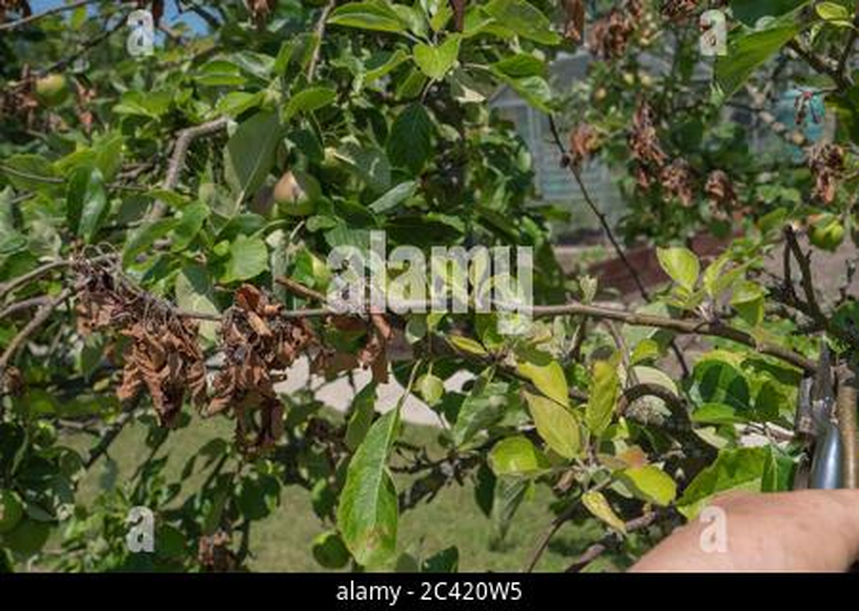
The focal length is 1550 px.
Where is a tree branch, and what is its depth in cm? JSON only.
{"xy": [609, 233], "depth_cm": 138.8}
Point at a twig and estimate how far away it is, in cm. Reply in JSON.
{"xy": [678, 329], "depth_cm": 95.9}
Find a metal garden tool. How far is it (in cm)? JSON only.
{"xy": [819, 430], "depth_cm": 84.1}
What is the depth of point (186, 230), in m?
1.029
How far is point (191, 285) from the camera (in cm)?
101.5
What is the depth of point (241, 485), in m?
1.509
